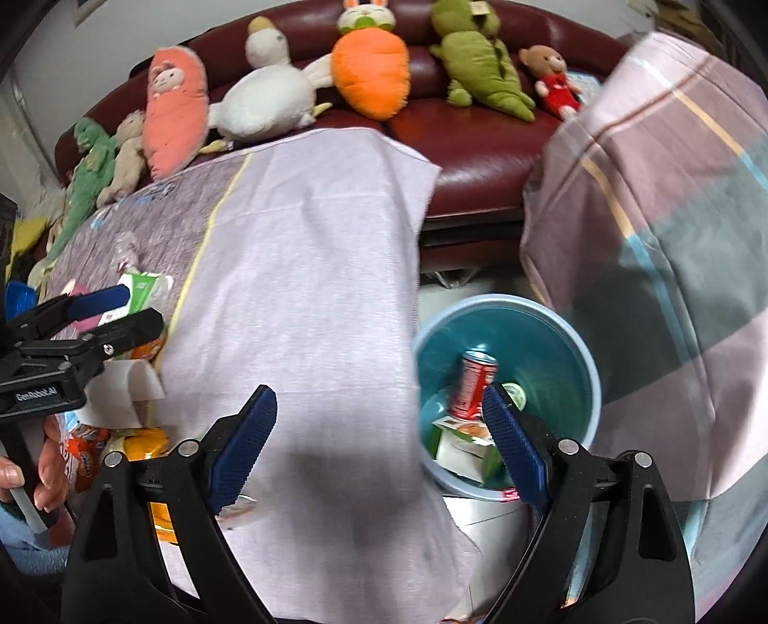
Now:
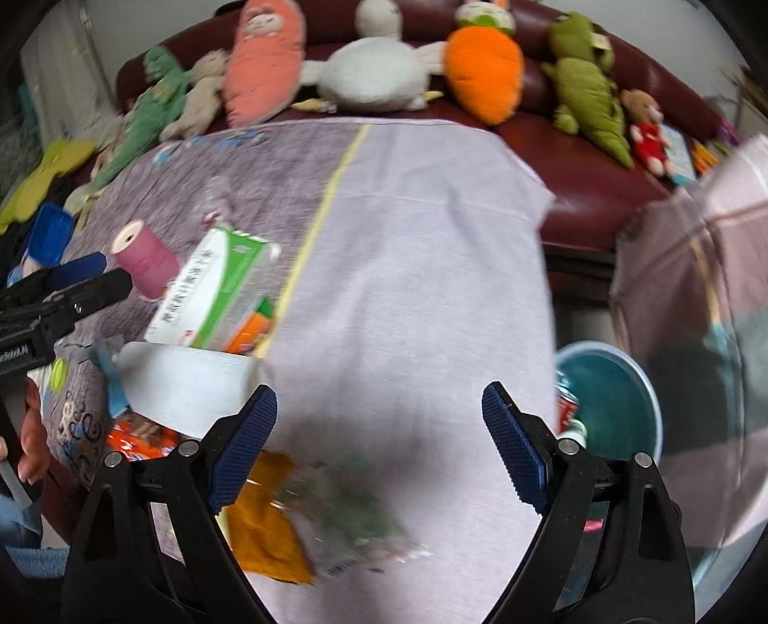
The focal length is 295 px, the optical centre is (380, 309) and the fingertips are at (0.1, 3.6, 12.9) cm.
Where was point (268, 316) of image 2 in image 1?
[163, 333]
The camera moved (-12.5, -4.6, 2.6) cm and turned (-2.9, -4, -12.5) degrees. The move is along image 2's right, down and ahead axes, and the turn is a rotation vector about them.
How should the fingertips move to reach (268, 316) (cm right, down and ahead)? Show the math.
Match in image 1: (163, 333)
Lens distortion: too large to triangulate
Depth ≈ 23.9 cm
Right of the camera ≈ -9.6 cm
Down from the camera ≈ 0.6 cm
From the fingertips = (right, down, depth) − fingertips = (-9.6, 0.6, 23.9) − (0.1, 3.6, 12.9) = (-9.7, -3.0, 11.0) cm
Between the fingers? no
